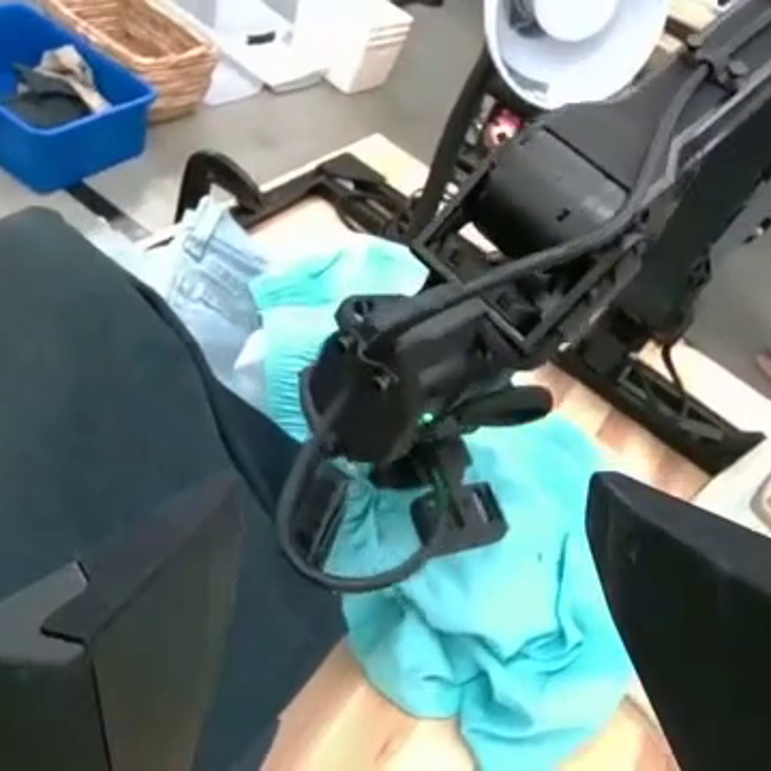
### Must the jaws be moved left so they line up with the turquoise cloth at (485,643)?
No.

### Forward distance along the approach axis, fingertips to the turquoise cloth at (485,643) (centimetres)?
Roughly 29.0 centimetres.

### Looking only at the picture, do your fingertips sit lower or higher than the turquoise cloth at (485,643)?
Higher.

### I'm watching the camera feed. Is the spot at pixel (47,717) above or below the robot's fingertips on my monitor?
Below.

